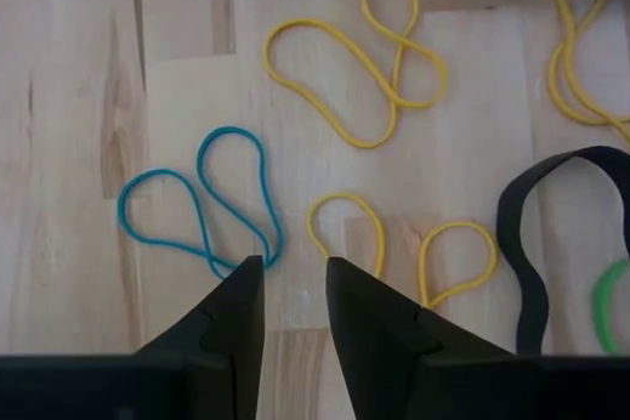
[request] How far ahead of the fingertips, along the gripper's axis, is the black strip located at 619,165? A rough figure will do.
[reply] 71 millimeters ahead.
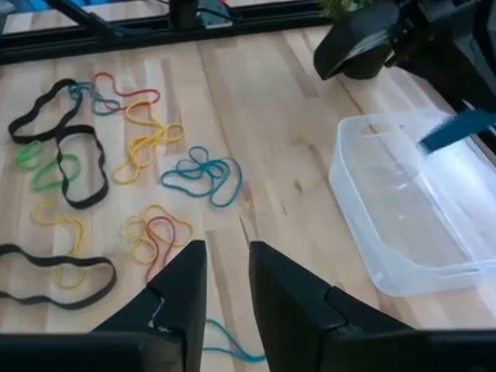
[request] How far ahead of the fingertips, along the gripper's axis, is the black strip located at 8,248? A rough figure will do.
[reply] 270 millimeters ahead.
